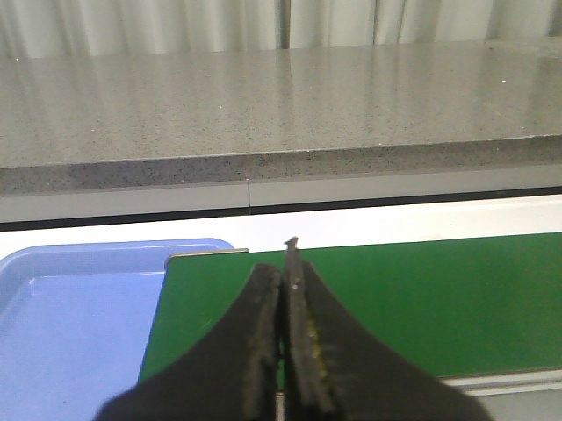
Could you tell me how far apart the surface at 342,254 and the surface at 416,240 really are? Round it. Answer: 17 cm.
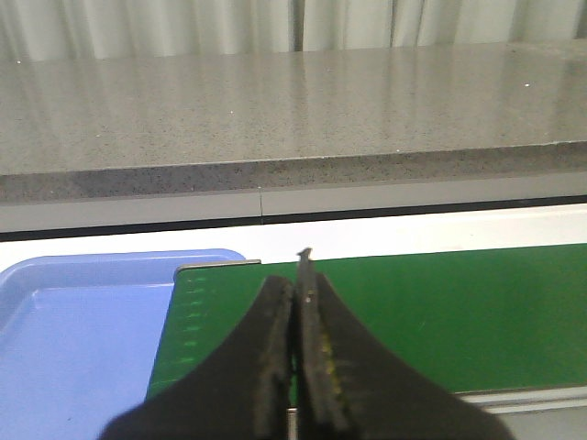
Could you tell me how far apart the surface at 448,176 and the surface at 554,412 really are? Round it. Answer: 31 cm.
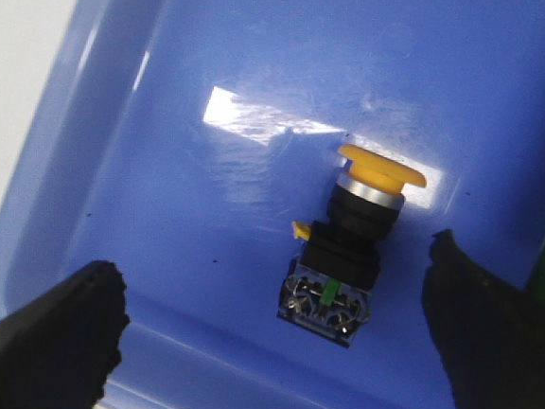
Could you tell me how far apart the surface at 363,26 and the surface at 239,163 really are? Round it. Answer: 9 cm.
